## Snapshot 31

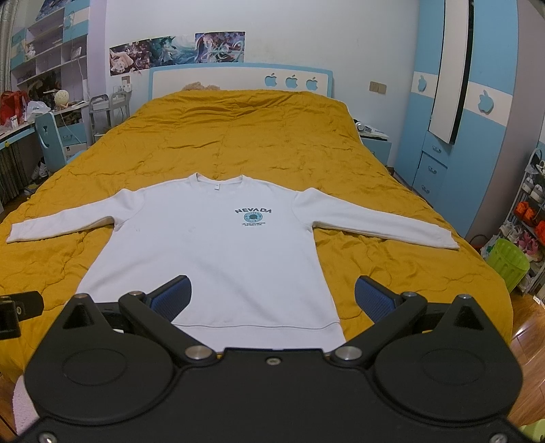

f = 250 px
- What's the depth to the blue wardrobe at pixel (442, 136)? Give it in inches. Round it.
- 56in
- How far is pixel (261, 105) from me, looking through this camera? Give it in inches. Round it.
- 63in
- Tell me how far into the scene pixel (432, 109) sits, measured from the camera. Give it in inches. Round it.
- 60in
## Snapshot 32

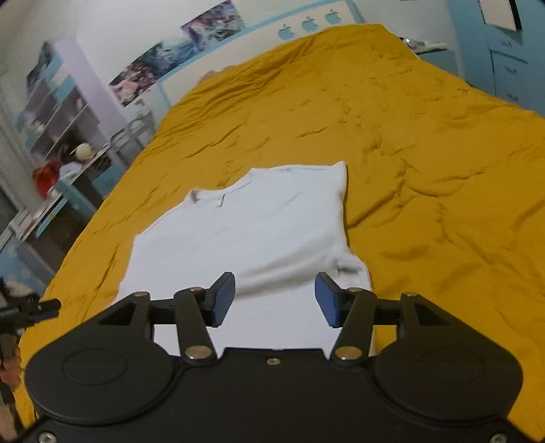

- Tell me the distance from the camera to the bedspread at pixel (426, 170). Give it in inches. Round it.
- 12in
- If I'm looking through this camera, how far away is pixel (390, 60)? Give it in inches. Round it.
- 33in
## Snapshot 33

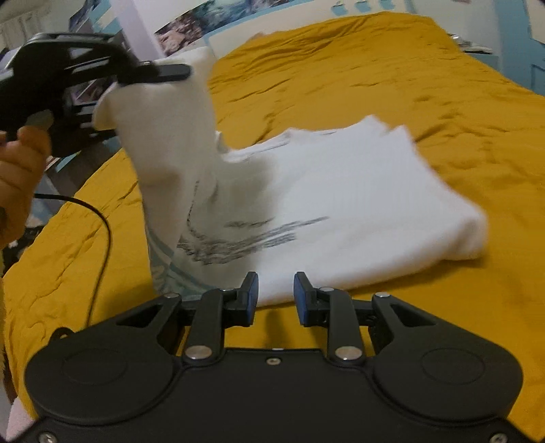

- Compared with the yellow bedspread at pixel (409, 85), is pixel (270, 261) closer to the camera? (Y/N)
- Y
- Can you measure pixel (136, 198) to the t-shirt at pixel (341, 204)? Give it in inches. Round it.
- 16in
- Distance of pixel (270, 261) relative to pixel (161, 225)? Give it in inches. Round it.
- 4in
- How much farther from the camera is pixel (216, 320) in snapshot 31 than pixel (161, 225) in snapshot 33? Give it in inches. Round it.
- 6in
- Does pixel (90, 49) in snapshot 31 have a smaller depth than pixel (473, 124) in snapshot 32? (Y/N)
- N
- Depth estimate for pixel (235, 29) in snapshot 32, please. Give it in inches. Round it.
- 51in
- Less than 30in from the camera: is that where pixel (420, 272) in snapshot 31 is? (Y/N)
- Y
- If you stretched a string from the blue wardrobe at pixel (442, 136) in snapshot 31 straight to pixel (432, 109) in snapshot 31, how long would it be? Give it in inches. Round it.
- 11in
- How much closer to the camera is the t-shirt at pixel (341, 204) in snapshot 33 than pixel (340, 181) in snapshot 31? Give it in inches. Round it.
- 25in
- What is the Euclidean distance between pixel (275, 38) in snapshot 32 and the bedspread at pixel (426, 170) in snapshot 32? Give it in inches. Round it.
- 58in
